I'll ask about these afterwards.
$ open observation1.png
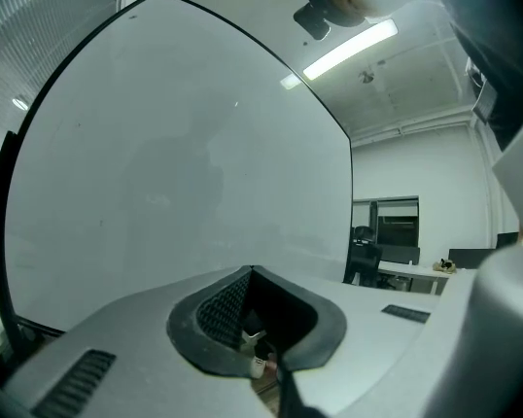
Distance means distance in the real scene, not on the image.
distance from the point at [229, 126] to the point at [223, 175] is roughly 11 cm
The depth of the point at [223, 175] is 26 cm.
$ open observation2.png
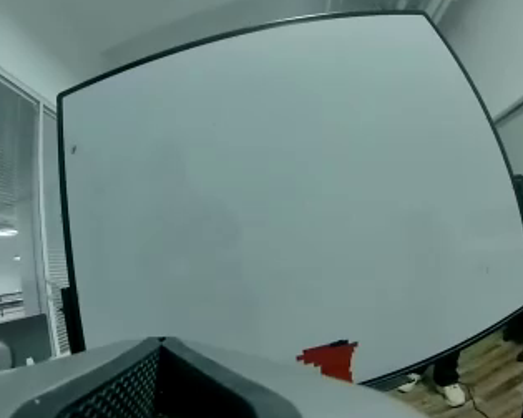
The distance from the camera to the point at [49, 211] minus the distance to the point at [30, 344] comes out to 31 cm.
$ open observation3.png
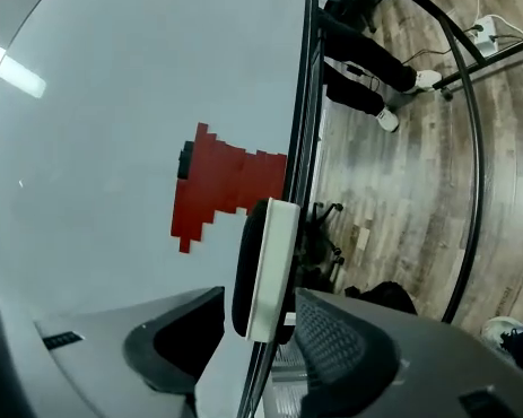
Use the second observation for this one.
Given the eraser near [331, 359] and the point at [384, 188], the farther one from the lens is the point at [384, 188].
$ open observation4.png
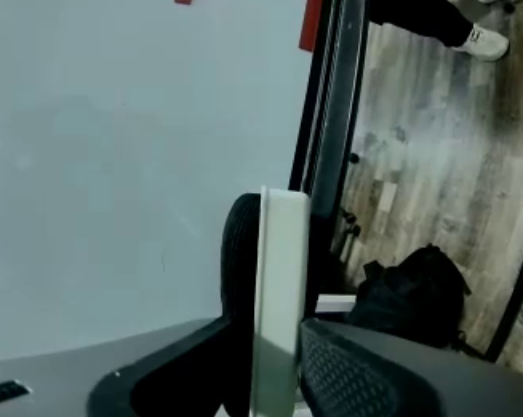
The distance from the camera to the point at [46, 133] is 11 cm.
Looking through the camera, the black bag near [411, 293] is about 58 cm away.
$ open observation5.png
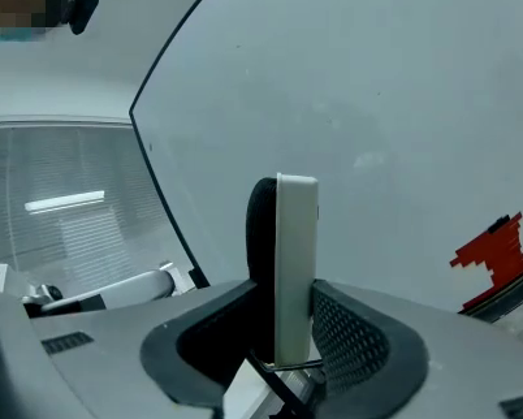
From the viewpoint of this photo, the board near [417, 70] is 16 cm away.
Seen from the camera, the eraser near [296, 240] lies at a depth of 10 cm.
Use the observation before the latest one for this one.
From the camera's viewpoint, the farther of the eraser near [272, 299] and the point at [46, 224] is the point at [46, 224].
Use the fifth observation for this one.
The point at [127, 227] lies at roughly 106 cm from the camera.
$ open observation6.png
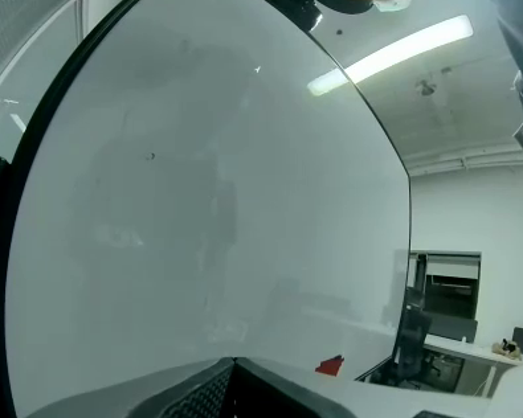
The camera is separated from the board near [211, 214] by 20 cm.
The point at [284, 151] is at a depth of 29 cm.
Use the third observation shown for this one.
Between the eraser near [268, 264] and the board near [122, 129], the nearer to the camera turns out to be the eraser.
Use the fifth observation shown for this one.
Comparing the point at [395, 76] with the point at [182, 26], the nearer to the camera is the point at [395, 76].
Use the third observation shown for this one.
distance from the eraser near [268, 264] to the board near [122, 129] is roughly 18 cm
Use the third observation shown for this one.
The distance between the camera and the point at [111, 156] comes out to 13 cm.
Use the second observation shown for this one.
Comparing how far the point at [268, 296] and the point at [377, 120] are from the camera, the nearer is the point at [268, 296].
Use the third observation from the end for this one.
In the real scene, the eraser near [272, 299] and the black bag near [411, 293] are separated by 67 cm, point to point.
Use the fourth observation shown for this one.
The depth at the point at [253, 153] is 13 cm.
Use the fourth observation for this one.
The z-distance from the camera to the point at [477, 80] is 64 cm.
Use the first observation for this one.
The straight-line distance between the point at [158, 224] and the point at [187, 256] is 7 cm.
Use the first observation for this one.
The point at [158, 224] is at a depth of 19 cm.
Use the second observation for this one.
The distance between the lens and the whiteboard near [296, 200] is 50 cm.
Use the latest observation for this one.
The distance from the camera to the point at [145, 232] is 16 cm.
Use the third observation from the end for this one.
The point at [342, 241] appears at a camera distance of 136 cm.
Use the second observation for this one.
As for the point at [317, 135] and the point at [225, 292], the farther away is the point at [317, 135].
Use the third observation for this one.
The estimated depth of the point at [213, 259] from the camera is 15 cm.
